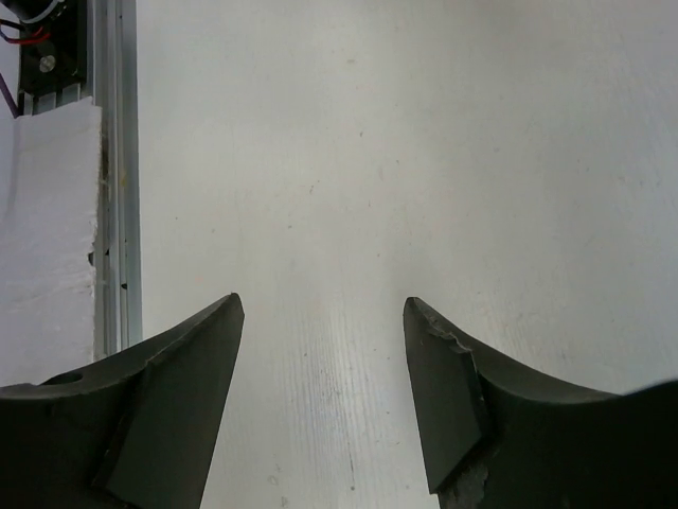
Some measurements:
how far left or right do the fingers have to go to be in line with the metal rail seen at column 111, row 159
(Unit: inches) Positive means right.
-8.2
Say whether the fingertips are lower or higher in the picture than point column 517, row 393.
higher
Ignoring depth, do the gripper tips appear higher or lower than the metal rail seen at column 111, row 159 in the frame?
lower
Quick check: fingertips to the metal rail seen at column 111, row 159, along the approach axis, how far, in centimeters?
23.2
